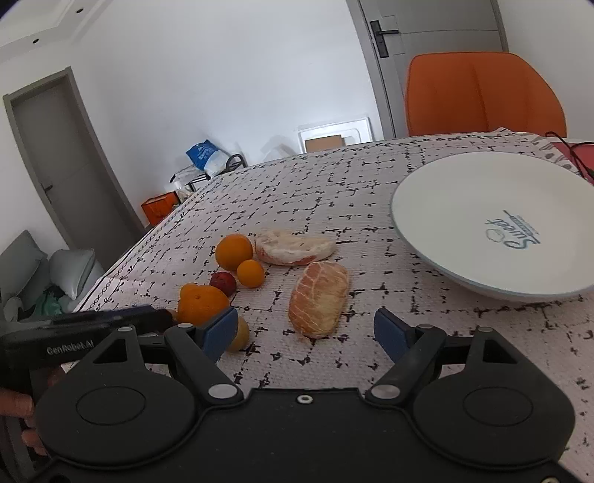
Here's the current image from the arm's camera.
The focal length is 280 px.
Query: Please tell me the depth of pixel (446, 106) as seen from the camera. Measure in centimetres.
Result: 55.8 cm
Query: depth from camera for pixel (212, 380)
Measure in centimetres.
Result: 6.0 cm
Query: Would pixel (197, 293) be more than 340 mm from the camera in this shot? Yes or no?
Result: no
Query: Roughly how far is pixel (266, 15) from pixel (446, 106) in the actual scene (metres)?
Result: 1.394 m
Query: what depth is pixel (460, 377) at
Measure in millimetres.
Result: 56 mm
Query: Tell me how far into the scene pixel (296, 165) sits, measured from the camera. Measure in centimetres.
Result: 47.9 cm
